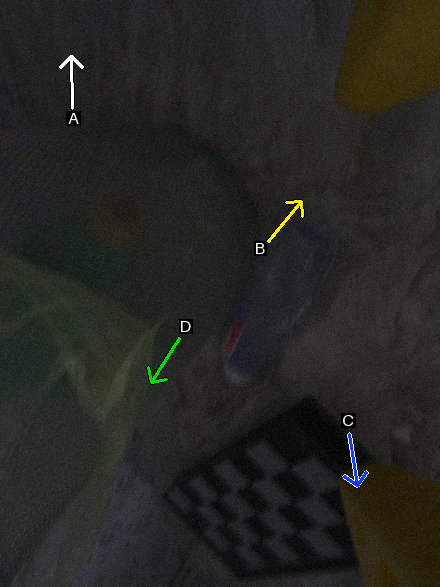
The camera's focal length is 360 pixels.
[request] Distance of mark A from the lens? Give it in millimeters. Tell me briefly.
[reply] It's roughly 351 mm from the lens.
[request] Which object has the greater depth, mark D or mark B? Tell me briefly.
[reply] That's mark B.
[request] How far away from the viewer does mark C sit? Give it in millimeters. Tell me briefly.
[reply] It's about 85 mm away.
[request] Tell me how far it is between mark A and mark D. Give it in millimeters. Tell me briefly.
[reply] My estimate is 335 mm.
